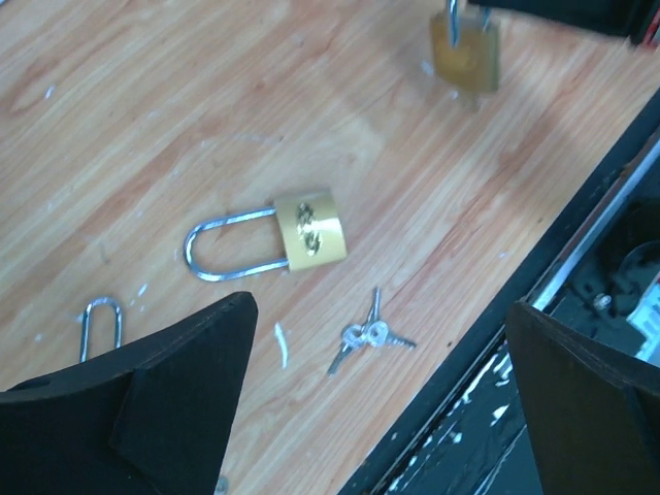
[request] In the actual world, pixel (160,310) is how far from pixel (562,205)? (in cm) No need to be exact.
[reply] About 35 centimetres.
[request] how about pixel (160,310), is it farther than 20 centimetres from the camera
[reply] Yes.
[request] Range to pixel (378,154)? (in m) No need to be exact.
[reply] About 0.37 metres.
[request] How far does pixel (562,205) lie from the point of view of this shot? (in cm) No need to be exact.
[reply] About 39 centimetres.
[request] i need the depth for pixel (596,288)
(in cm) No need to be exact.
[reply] About 38 centimetres.
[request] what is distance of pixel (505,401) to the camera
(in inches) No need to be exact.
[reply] About 15 inches.
